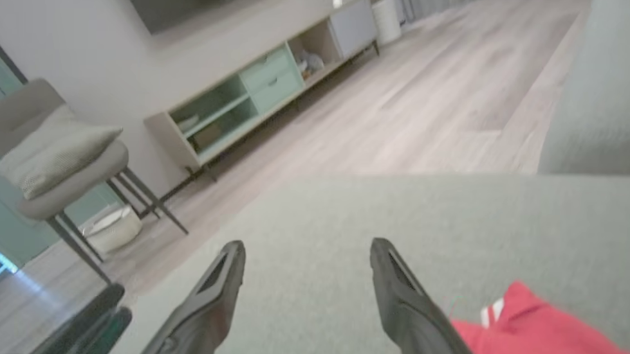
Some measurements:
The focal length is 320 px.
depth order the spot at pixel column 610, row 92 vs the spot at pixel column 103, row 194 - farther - The spot at pixel column 103, row 194
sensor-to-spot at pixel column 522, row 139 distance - 41 in
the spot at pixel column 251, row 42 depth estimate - 100 in
